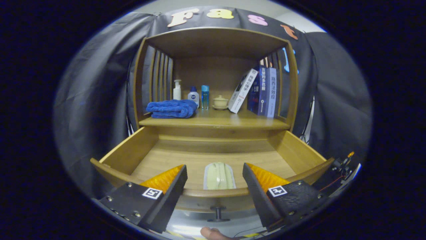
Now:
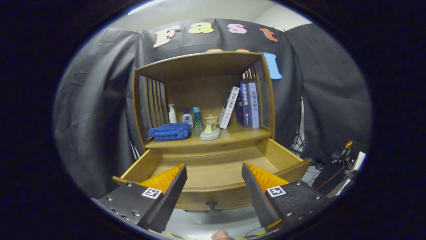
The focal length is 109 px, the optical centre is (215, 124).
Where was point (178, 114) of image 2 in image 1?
[184, 91]
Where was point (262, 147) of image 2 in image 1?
[276, 140]
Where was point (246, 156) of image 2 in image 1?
[256, 148]
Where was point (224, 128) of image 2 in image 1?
[235, 112]
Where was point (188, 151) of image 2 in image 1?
[189, 134]
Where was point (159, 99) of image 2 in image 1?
[165, 73]
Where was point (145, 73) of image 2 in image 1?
[155, 43]
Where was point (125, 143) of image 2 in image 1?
[120, 121]
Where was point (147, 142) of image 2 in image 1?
[143, 118]
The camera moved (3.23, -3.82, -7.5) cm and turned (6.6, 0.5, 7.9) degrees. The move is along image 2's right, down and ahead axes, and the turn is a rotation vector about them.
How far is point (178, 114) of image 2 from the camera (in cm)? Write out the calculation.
In image 1: (184, 91)
Lens distortion: too large to triangulate
Depth ≈ 71.7 cm
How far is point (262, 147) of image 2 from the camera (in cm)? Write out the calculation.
In image 1: (276, 140)
Lens distortion: too large to triangulate
Depth ≈ 45.2 cm
